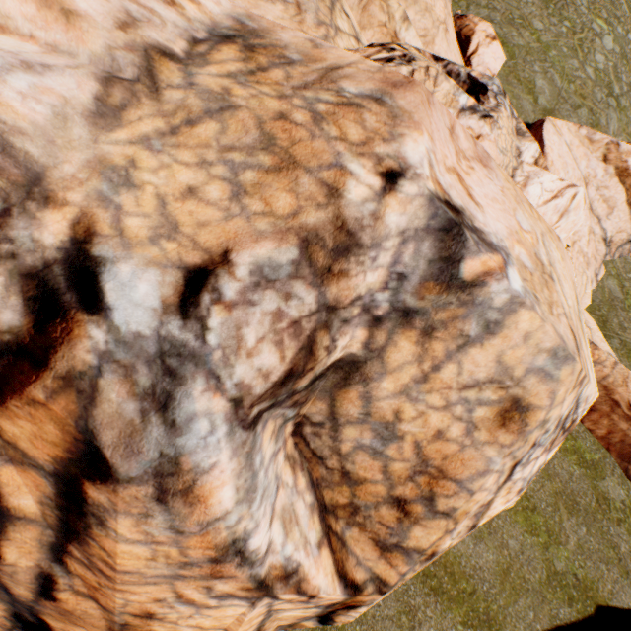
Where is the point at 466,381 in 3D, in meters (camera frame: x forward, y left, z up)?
(3.60, -1.72, -0.75)

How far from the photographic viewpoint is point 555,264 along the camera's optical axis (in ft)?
15.6

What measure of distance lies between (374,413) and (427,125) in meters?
3.22

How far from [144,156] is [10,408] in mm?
2258

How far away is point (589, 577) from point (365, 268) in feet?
39.3

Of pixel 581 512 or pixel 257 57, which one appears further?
pixel 581 512

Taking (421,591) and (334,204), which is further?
(421,591)

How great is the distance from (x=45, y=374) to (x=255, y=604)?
11.4 feet

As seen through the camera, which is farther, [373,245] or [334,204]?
[373,245]

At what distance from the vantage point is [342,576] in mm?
4008

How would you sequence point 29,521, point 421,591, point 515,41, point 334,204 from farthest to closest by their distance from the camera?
point 515,41 > point 421,591 > point 29,521 > point 334,204

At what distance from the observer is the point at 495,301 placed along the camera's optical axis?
329 cm

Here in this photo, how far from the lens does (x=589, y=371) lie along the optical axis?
4.51 m

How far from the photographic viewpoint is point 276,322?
2.85 metres

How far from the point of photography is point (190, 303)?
2.40 m

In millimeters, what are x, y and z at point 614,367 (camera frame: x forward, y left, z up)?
(10906, -10344, -1789)

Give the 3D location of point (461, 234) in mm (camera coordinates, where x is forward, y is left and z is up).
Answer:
(3043, -1412, 785)

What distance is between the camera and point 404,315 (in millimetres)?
3373

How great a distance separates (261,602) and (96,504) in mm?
2450

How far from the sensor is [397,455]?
3852 millimetres

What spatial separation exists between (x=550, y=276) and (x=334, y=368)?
3.26 m

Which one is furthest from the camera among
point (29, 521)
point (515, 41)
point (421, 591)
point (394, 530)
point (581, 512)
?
point (515, 41)

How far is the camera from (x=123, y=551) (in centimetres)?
282
